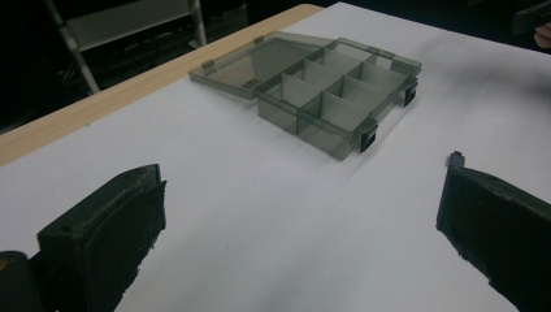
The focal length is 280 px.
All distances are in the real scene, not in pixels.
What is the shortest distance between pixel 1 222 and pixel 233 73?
12.41 inches

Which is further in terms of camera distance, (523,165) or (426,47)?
(426,47)

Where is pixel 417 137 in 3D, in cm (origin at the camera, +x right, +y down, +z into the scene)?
(17.2, -2.3, 34.0)

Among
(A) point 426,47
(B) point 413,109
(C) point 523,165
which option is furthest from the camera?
(A) point 426,47

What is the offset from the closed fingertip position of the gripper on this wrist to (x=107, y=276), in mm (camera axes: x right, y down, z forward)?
(-46, 18, -53)

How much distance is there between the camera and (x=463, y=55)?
1.597 ft

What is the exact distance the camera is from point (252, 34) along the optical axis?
0.572 metres

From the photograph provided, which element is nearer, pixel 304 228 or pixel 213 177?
pixel 304 228

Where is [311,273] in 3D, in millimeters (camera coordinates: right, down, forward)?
(29, 95, 228)

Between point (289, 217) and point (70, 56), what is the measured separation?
5.504 ft

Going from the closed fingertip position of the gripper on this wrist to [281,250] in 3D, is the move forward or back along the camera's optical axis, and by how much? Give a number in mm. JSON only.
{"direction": "forward", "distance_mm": 128}

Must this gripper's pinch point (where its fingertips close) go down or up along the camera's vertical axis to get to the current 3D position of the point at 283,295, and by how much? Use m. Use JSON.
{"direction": "down", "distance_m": 0.100}

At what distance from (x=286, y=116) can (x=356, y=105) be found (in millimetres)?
79

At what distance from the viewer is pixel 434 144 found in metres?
0.331

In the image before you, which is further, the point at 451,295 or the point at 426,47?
the point at 426,47

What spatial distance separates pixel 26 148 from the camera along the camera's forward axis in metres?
0.339

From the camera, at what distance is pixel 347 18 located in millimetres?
591

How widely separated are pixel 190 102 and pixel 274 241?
0.768ft

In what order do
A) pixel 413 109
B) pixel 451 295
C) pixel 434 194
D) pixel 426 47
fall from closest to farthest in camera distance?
pixel 451 295, pixel 434 194, pixel 413 109, pixel 426 47

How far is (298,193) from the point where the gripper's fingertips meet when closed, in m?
0.172

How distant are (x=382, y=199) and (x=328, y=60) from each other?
233mm

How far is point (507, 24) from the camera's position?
1.773 ft

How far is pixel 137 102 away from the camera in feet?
1.269

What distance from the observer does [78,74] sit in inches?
59.00

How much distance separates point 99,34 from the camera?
148.4cm

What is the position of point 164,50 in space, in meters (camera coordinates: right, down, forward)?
(-0.780, -0.745, 1.969)

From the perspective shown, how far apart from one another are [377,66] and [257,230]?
0.265 metres
